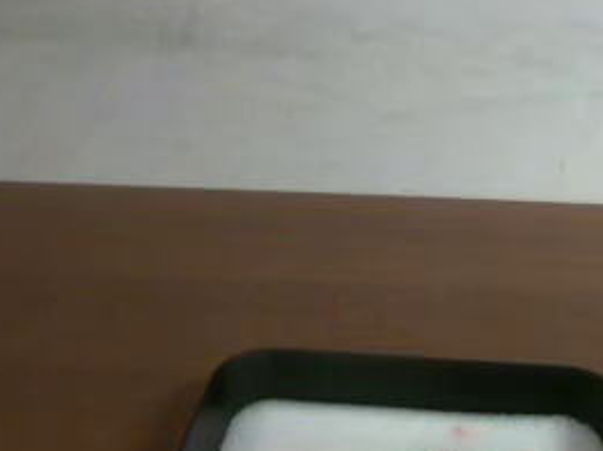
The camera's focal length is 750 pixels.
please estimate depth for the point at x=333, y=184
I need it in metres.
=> 0.636 metres
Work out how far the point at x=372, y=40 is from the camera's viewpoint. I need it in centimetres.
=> 58.5 centimetres
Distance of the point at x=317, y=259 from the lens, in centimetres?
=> 53.0 centimetres
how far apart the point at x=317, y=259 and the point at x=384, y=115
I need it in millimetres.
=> 147 millimetres
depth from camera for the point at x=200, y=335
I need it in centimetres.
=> 44.9 centimetres
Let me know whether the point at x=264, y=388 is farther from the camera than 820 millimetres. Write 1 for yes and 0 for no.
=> 0
